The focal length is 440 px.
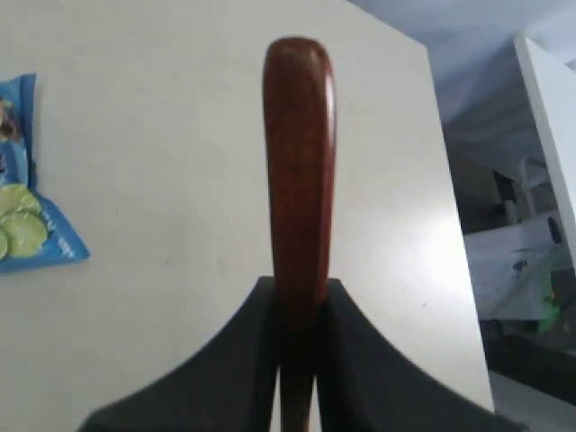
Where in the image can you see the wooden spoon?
(300, 154)

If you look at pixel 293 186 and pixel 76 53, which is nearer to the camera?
pixel 293 186

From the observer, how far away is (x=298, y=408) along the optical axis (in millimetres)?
120

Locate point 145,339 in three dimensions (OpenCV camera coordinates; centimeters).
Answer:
(-9.6, 9.6, 30.3)

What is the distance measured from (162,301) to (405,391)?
27.6 cm

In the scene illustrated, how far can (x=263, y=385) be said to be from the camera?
0.245 ft

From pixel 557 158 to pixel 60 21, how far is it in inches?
36.43

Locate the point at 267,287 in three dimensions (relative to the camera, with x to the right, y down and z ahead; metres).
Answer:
(-0.005, 0.022, 0.107)

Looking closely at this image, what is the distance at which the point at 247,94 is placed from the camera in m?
0.43

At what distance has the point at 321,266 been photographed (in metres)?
0.09

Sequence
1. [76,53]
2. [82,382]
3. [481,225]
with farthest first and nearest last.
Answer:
[481,225], [76,53], [82,382]

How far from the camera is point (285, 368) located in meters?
0.11

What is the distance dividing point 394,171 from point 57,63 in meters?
0.38

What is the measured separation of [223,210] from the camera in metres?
0.37

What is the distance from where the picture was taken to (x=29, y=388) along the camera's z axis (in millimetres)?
256

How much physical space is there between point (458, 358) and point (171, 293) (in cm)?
36.0

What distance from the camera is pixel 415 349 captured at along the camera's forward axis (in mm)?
472

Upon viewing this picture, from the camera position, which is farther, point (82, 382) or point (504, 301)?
point (504, 301)
